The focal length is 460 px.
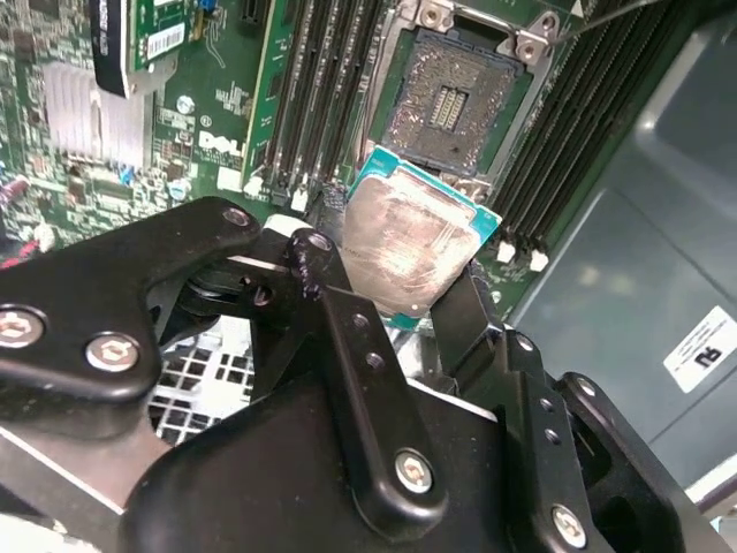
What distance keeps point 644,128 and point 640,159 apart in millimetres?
18

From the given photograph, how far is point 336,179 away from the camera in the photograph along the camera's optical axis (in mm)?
241

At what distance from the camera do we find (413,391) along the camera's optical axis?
0.285ft

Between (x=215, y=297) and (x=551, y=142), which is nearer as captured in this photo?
(x=215, y=297)

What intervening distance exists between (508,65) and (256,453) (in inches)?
8.00

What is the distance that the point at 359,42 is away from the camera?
201 mm

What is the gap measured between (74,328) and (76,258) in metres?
0.02

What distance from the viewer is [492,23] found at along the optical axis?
192 millimetres

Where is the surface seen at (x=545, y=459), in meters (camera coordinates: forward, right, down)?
(0.078, 0.031, 0.032)

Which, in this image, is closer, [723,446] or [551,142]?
[723,446]

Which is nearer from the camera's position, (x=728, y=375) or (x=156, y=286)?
(x=156, y=286)

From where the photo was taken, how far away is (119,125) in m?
0.21

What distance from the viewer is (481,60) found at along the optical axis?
0.20 metres

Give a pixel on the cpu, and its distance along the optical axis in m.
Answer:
[412,243], 0.141 m

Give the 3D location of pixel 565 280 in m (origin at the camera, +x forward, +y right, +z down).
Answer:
(0.252, 0.110, 0.003)

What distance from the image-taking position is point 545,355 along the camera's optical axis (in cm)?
25.4

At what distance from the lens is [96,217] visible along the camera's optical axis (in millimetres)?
253

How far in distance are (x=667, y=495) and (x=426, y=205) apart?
0.291 ft
